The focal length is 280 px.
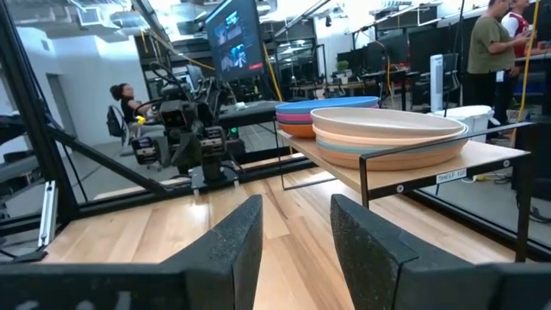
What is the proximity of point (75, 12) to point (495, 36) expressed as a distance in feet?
17.994

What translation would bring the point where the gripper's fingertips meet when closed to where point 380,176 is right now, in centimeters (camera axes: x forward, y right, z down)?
(18.0, 10.0, 0.2)

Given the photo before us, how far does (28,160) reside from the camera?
269.1 centimetres

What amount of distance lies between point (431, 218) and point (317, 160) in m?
0.240

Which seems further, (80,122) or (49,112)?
(80,122)

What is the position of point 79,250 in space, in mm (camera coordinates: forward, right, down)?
(535, -377, 180)

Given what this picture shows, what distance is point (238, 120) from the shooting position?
3.835ft

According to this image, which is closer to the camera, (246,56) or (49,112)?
(49,112)

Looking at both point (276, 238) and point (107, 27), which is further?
point (107, 27)

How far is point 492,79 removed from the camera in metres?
2.639

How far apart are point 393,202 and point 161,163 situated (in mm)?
446

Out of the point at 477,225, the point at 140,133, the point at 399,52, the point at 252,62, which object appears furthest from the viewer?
the point at 399,52

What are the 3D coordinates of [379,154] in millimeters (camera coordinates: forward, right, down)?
(267, 100, -2)

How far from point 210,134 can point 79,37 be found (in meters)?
5.139

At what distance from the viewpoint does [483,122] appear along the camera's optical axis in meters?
2.072

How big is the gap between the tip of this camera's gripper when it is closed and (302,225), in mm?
418

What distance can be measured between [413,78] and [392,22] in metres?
1.385

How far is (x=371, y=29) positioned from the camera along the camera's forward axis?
4.639 metres

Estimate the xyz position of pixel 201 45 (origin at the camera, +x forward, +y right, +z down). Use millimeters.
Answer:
(4423, -1167, -1776)

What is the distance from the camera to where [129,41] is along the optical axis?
4.485 m

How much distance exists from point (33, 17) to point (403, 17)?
18.891ft

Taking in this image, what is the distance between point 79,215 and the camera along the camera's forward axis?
26.94 inches

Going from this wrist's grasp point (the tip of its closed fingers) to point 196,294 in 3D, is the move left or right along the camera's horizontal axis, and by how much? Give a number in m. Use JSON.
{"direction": "left", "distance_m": 0.022}

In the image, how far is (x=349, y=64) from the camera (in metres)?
4.568

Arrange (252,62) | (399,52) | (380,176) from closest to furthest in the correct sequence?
(380,176), (252,62), (399,52)

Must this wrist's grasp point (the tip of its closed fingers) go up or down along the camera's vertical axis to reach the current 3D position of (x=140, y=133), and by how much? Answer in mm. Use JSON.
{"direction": "up", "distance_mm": 68}

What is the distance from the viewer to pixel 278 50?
15.520 feet
